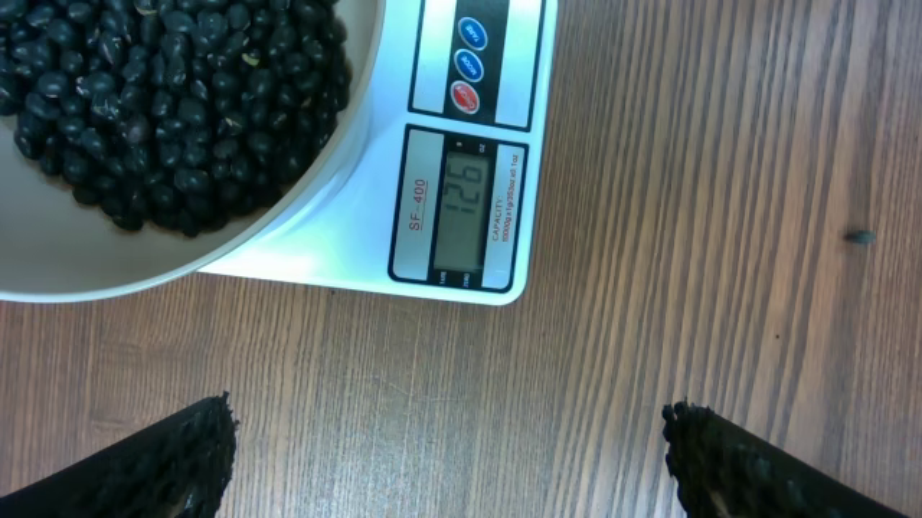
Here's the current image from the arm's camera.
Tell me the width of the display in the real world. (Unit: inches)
0.8

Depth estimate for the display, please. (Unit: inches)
8.1

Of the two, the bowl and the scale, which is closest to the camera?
bowl

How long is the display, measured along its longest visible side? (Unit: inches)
2.0

